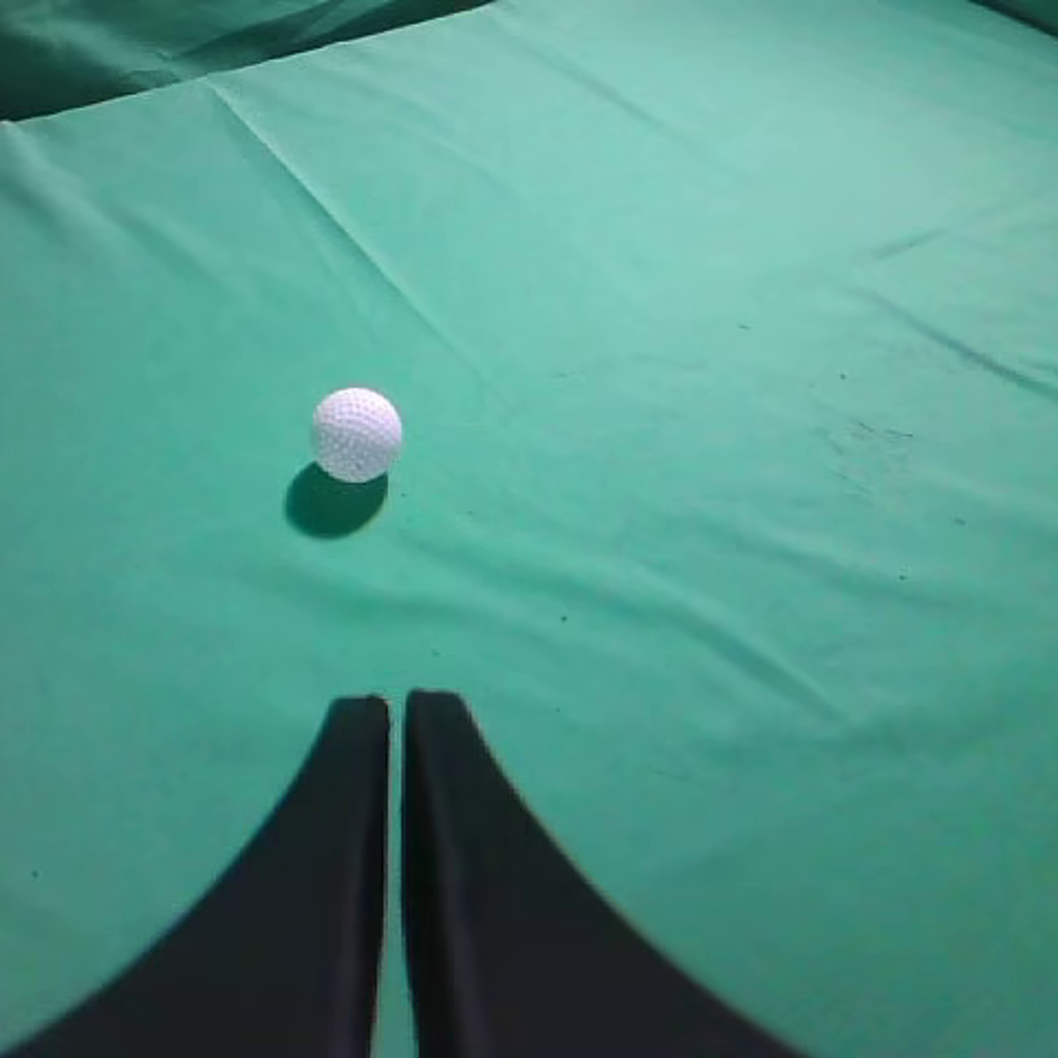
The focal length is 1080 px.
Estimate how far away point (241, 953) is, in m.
0.070
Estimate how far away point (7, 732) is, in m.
0.384
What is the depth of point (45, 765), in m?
0.376
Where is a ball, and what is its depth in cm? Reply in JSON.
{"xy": [355, 419], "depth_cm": 44.0}
